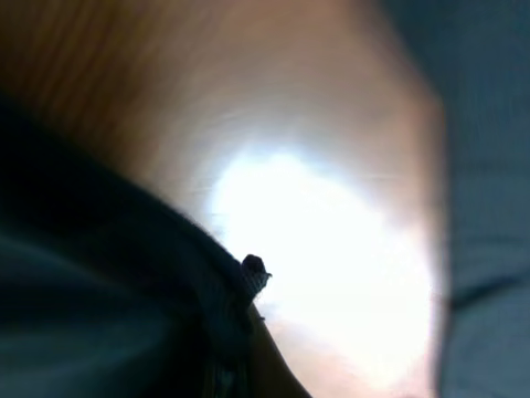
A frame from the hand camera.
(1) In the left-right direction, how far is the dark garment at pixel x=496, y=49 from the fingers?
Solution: Right: 11.4 cm.
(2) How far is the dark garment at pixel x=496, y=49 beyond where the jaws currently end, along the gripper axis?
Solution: 9.2 cm.
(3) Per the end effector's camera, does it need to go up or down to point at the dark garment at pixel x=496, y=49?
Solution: Up.
